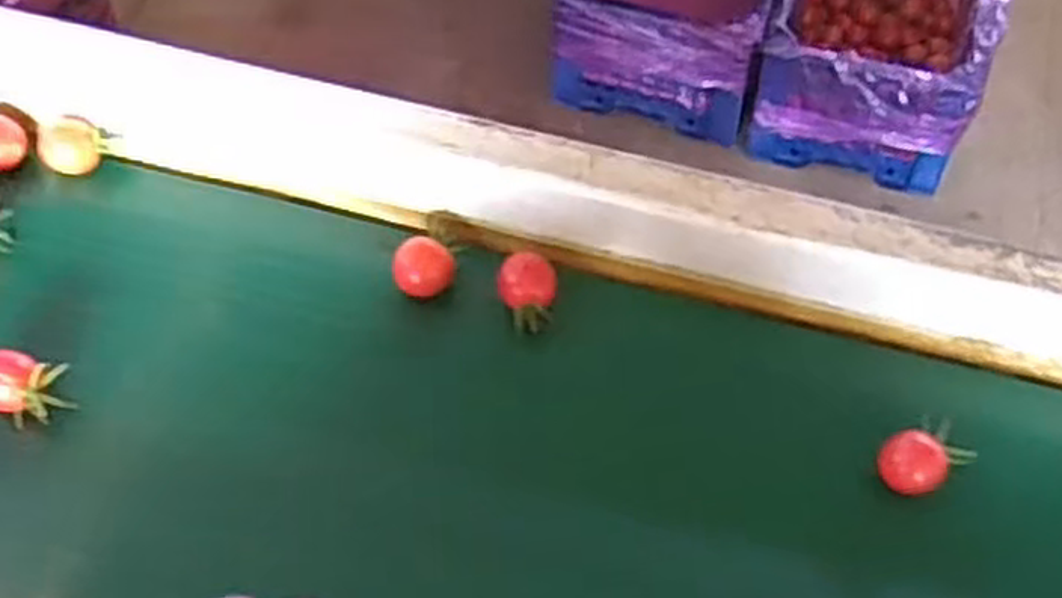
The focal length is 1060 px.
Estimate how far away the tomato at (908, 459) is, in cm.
49.2
